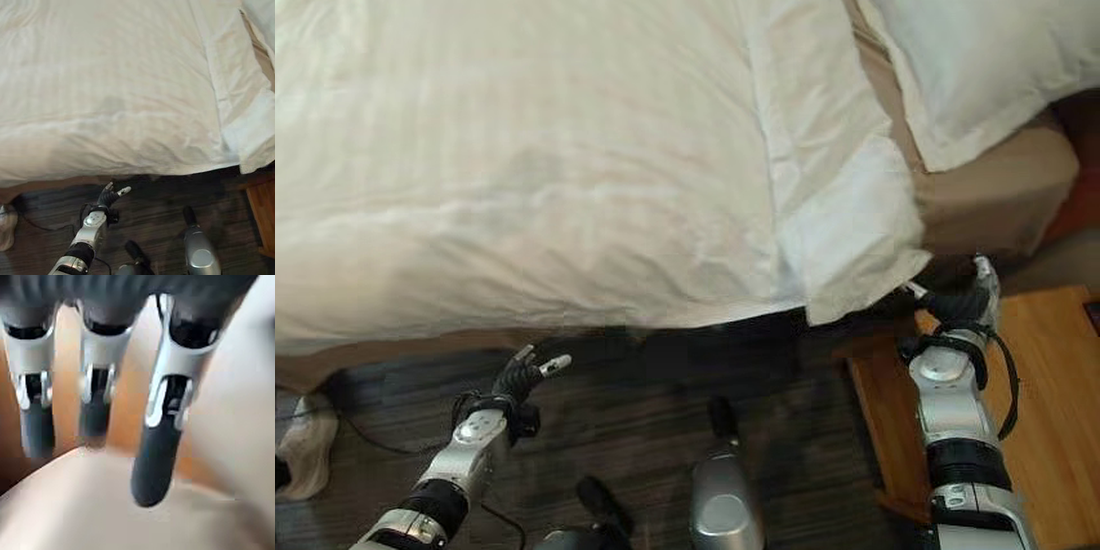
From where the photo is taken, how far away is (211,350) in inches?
5.05

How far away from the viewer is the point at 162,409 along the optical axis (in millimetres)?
143

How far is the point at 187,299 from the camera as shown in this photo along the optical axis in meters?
0.096

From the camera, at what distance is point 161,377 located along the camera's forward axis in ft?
0.447

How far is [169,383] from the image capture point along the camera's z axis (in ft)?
0.452
